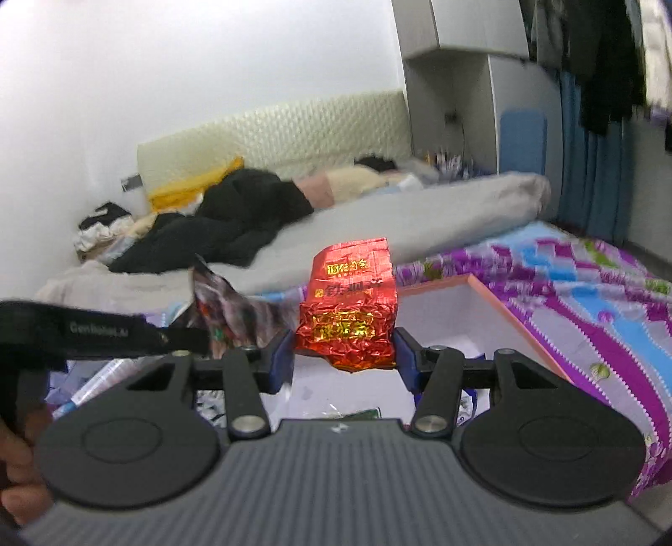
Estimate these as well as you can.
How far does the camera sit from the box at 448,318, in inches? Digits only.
19.2
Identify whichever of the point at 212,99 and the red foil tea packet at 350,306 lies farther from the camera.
point at 212,99
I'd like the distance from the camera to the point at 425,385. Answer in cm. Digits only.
9.1
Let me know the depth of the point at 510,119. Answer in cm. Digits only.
153.4
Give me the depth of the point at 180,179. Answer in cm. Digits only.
176.2
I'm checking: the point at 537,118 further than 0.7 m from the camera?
yes
